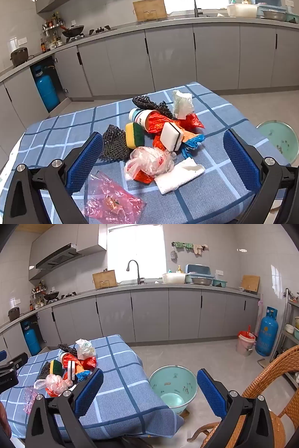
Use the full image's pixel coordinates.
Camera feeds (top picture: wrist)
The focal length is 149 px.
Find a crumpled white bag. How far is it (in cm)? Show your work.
Position in the image: (182, 104)
Opposite edges: (183, 93), (183, 119)
Size in pixels = 119 - 93 = 26 px
True size ≈ 6.8 cm
Distance = focal length · true size / size in pixels = 149 · 6.8 / 26 = 39.0 cm
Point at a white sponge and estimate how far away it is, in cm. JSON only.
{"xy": [172, 136], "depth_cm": 33.2}
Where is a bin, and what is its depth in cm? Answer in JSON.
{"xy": [279, 141], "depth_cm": 47.9}
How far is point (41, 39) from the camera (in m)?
1.657
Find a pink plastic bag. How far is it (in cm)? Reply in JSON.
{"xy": [113, 206], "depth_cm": 21.1}
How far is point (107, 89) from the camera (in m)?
1.616
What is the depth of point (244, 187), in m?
0.227
